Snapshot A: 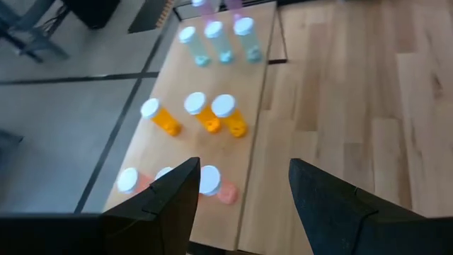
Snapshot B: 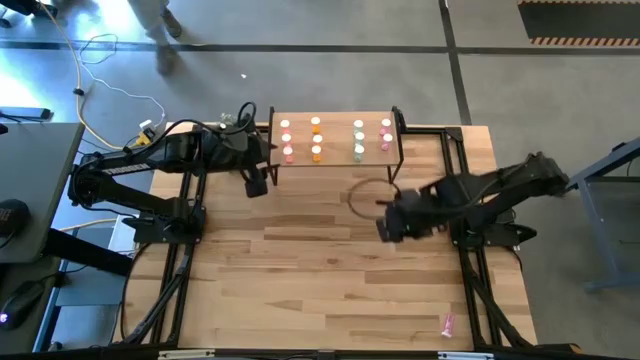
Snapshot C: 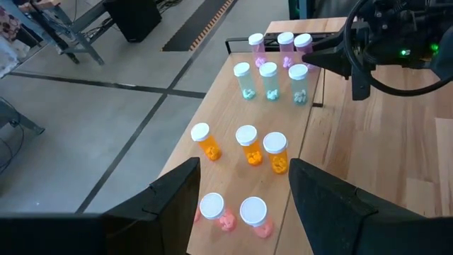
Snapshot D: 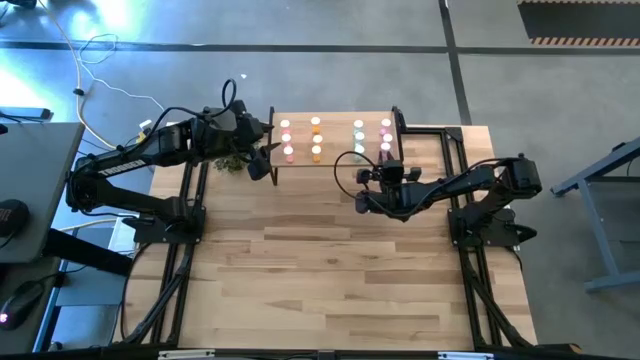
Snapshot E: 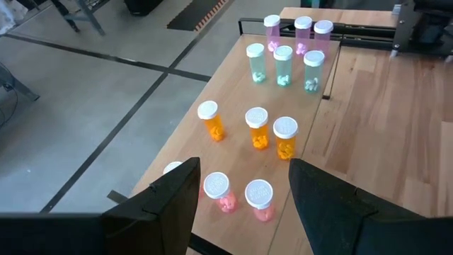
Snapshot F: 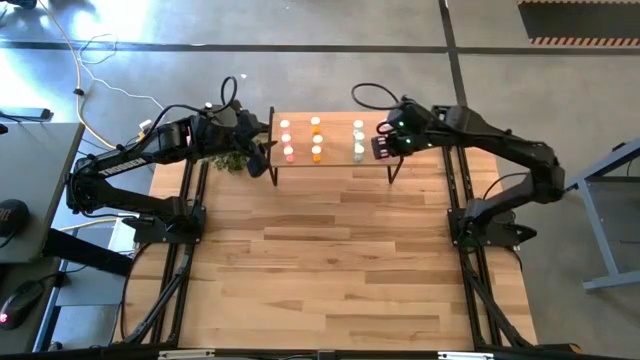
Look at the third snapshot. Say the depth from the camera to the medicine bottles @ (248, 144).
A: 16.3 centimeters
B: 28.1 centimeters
B

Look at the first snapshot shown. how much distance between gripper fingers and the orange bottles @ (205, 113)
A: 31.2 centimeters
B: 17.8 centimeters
B

